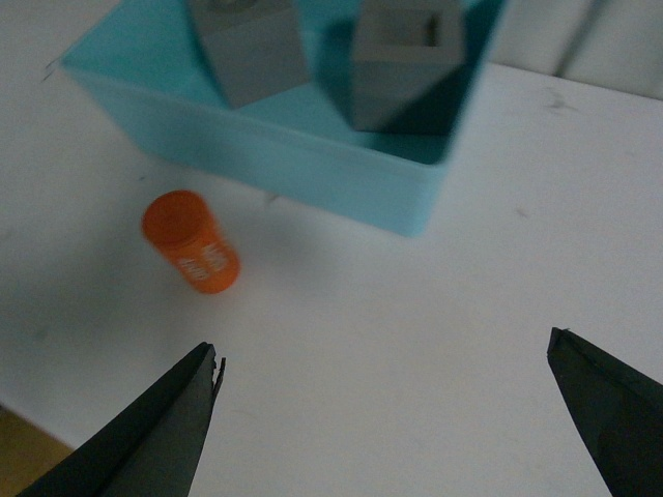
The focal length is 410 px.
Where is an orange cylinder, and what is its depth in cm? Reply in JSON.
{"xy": [180, 227], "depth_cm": 26.8}
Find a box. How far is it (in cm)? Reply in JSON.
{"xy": [291, 144], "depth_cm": 28.4}
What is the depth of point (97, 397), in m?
0.30
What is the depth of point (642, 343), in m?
0.29
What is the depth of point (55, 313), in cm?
33.8
